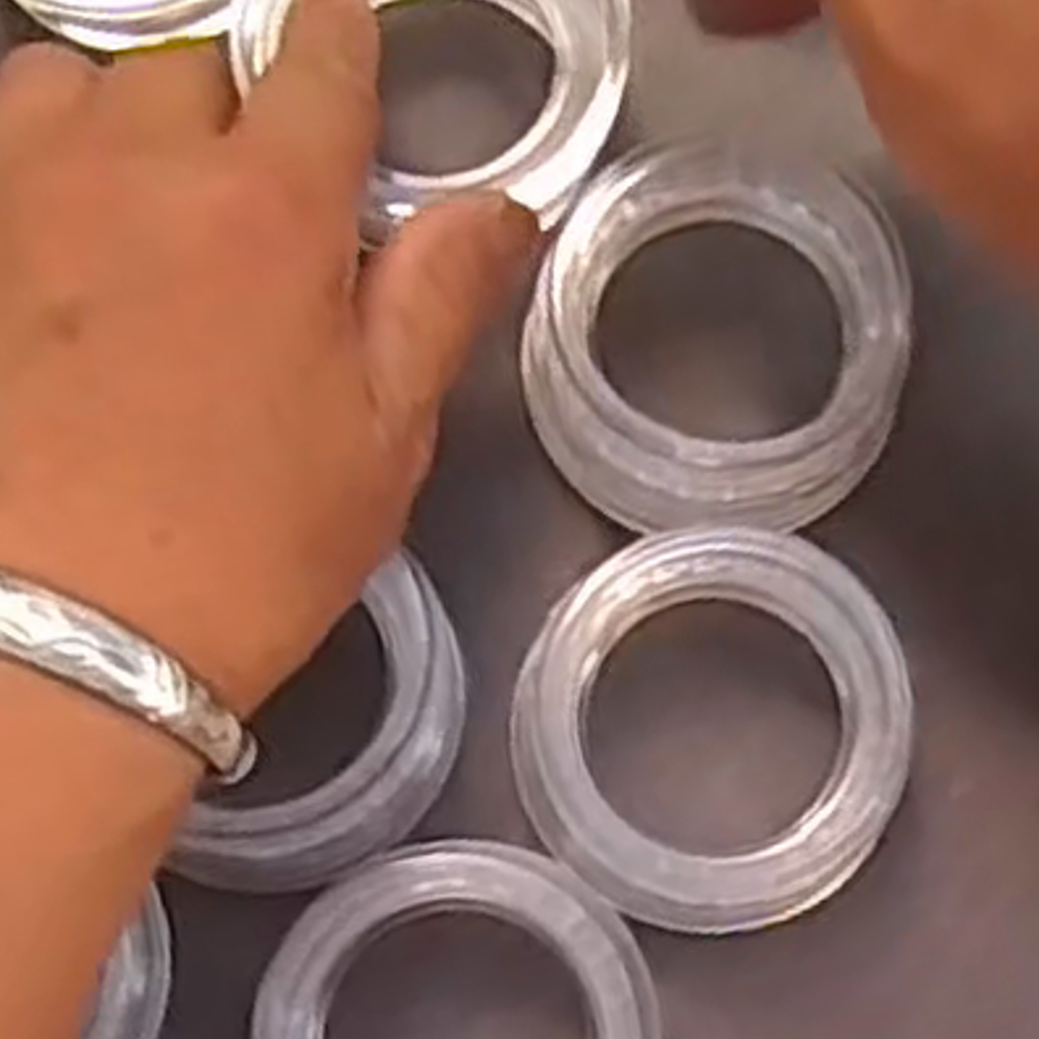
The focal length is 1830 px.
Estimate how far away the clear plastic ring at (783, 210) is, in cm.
32.7
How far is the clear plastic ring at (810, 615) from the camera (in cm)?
31.1
